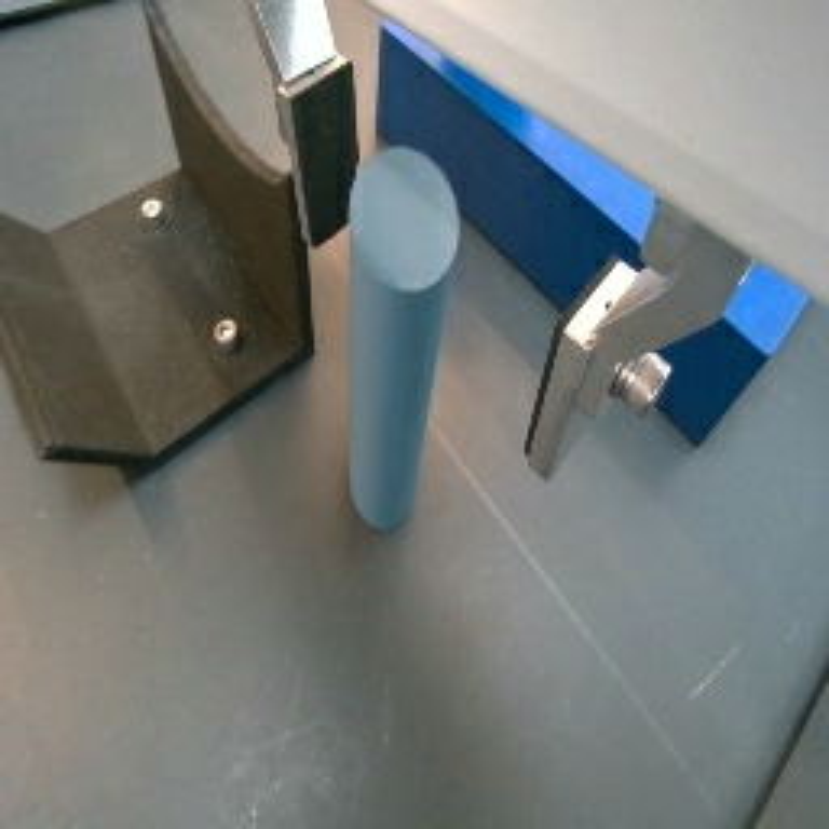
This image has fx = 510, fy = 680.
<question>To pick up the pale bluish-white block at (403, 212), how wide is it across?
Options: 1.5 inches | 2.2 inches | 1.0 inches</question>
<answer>1.0 inches</answer>
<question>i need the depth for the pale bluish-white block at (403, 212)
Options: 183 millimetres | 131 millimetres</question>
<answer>131 millimetres</answer>
